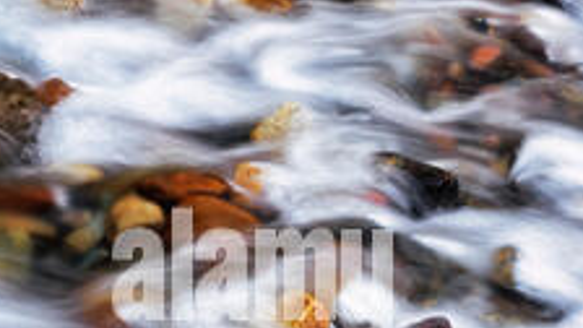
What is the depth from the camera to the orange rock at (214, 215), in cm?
428.5
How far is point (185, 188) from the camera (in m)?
4.383
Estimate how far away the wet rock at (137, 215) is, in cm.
423.8
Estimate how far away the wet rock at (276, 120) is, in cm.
504.7
